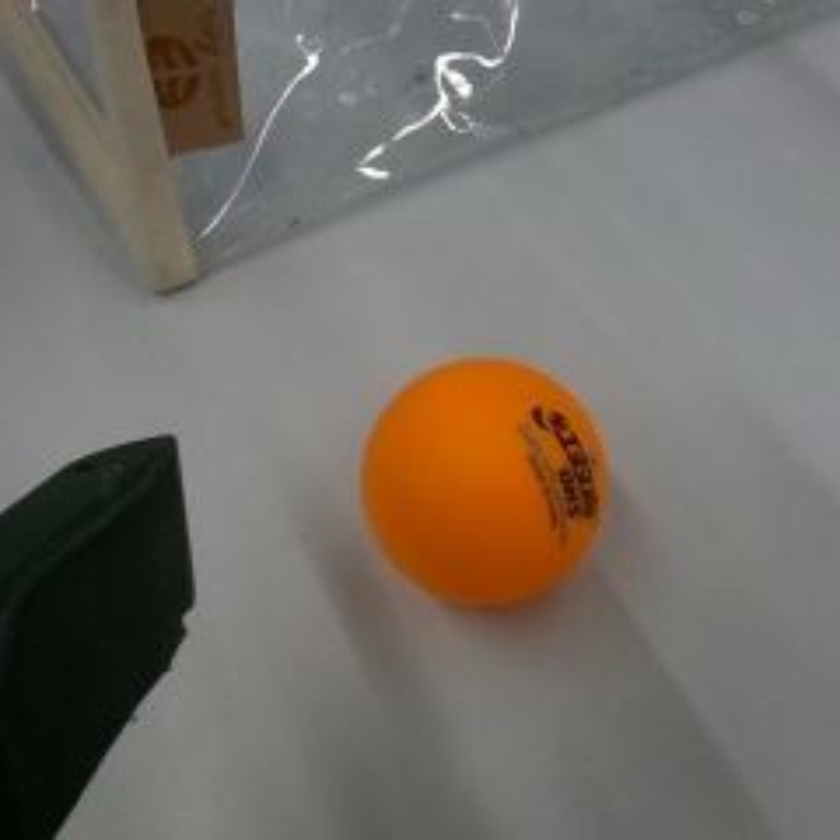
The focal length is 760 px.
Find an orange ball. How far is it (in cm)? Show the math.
Location: (484, 484)
Endpoints: (484, 358), (484, 607)
Apparent size = 607 − 358 = 249 px
Physical size ≈ 3.8 cm
Depth = focal length × physical size ÷ apparent size = 760 × 3.8 ÷ 249 = 11.6 cm
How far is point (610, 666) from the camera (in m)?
0.131
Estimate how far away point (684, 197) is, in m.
0.188
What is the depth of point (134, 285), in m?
0.168
